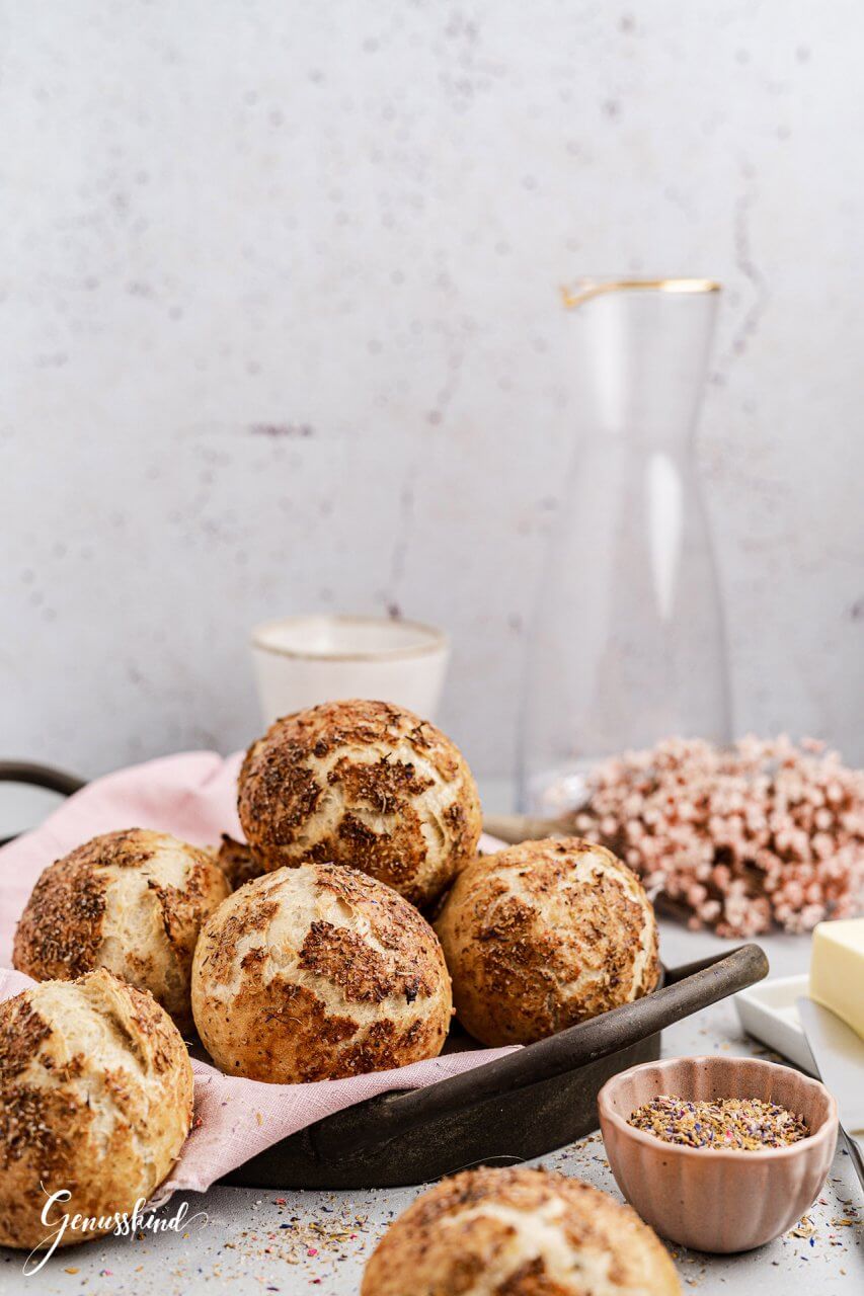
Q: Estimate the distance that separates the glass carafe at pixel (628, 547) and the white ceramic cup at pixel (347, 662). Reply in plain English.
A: Roughly 144 mm in a straight line.
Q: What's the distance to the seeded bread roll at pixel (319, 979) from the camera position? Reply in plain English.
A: It's 606 mm away.
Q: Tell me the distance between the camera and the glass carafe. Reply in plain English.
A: The depth is 948 mm.
